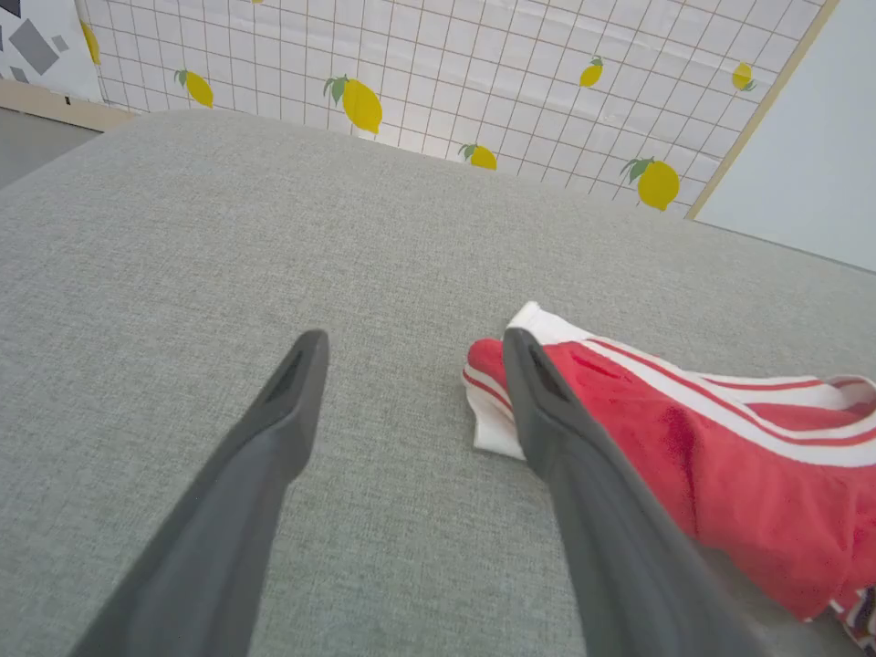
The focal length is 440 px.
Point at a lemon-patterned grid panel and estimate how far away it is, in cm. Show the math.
Position in the image: (451, 73)
Opposite edges: (118, 107), (758, 107)
Size in the image = 758 - 118 = 640 px
Actual size ~ 123.7 cm
Distance = focal length * actual size / size in the image = 440 * 123.7 / 640 = 85.0 cm
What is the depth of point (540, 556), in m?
0.154
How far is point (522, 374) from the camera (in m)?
0.089
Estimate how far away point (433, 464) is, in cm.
17.1
